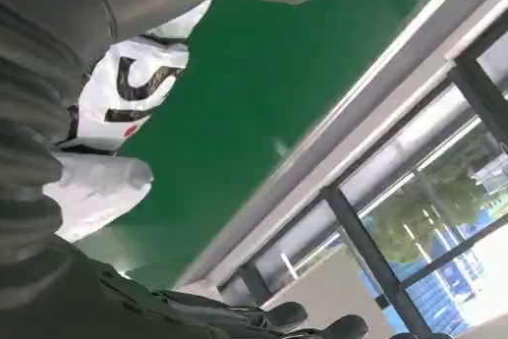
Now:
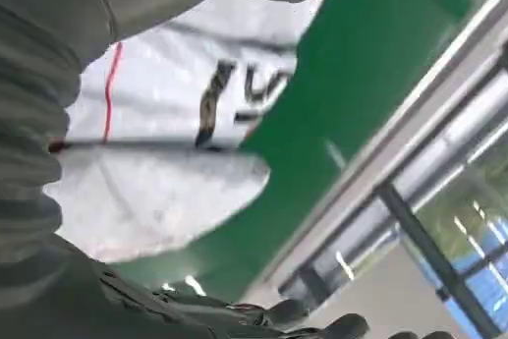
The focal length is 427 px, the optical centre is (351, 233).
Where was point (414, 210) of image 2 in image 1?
[361, 215]
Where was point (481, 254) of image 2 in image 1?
[428, 261]
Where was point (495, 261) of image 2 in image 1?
[442, 268]
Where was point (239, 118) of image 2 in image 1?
[112, 116]
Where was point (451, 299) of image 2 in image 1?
[391, 306]
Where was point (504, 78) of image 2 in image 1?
[454, 91]
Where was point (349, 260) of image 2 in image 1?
[294, 261]
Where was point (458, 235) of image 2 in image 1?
[407, 240]
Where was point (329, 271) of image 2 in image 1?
[273, 271]
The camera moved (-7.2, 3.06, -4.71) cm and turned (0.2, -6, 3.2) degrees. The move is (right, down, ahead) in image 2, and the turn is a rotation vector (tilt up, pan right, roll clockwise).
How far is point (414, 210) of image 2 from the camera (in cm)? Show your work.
Match in image 1: (361, 215)
Lens distortion: small
With the camera's turn undone = (361, 215) rotated by (-0.2, 6, -3.2) degrees = (405, 215)
Shift in x = 405 − 414 = -9 px, too small to triangulate
Depth ≈ 339.0 cm
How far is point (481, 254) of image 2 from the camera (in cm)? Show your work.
Match in image 1: (428, 261)
Lens distortion: small
With the camera's turn undone = (428, 261) rotated by (-0.2, 6, -3.2) degrees = (477, 257)
Shift in x = 477 − 481 = -4 px, too small to triangulate
Depth ≈ 313.6 cm
